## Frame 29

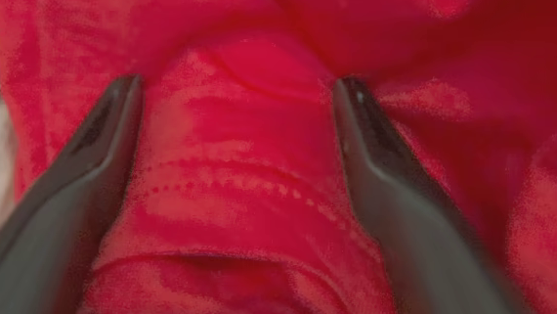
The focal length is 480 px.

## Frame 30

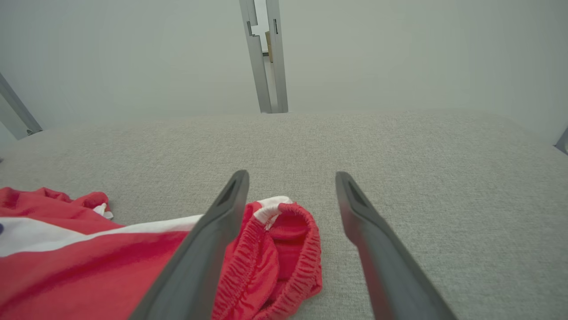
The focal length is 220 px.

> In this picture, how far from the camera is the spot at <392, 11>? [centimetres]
53.8 centimetres.
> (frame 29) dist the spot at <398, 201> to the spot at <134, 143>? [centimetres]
5.0 centimetres.
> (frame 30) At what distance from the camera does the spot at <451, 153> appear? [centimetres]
26.4 centimetres.
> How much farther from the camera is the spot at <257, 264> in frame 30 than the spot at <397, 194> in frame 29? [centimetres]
6.9 centimetres.
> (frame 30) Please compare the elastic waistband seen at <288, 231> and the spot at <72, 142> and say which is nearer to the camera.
The elastic waistband seen at <288, 231>.
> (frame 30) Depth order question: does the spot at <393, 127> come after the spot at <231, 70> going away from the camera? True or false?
False.
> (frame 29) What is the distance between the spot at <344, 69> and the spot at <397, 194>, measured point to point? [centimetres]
3.5 centimetres.
